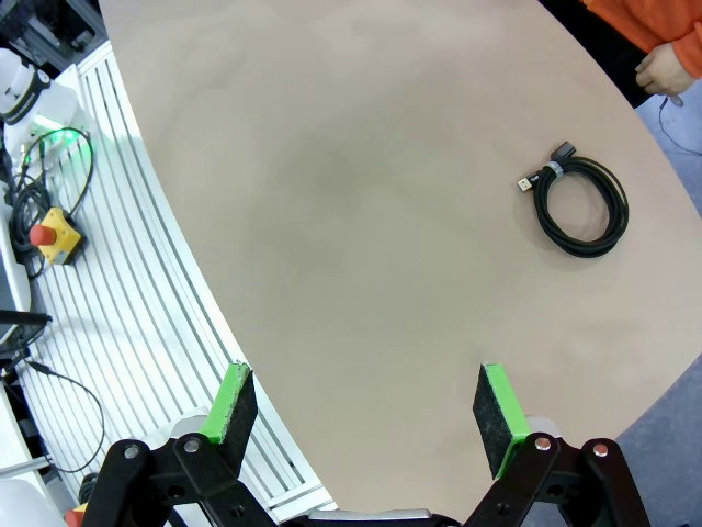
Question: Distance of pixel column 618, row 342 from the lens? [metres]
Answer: 0.390 metres

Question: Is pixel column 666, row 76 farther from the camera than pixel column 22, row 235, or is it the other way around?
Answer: pixel column 22, row 235

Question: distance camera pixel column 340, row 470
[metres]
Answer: 0.400 metres

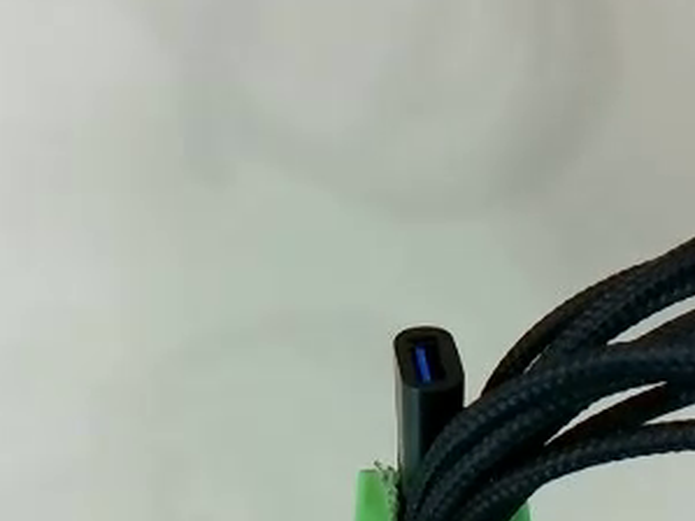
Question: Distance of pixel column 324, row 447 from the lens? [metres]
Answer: 0.306 metres

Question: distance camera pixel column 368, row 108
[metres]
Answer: 0.265 metres

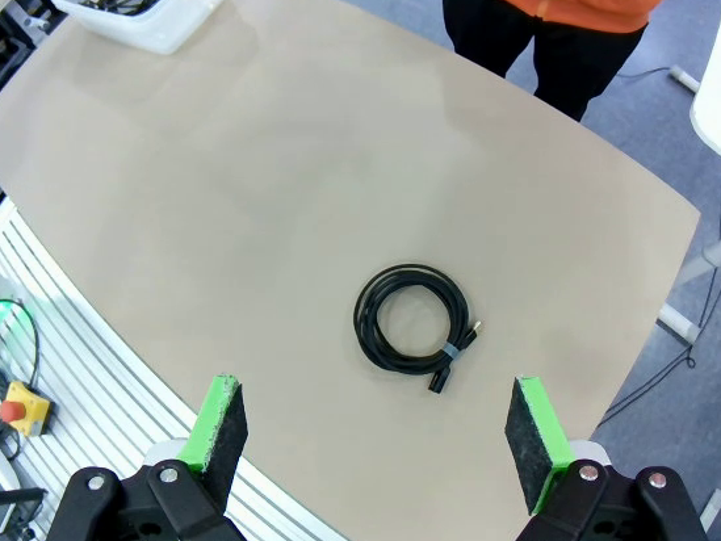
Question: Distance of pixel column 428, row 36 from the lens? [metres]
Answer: 1.748 metres

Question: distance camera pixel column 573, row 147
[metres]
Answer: 0.581 metres

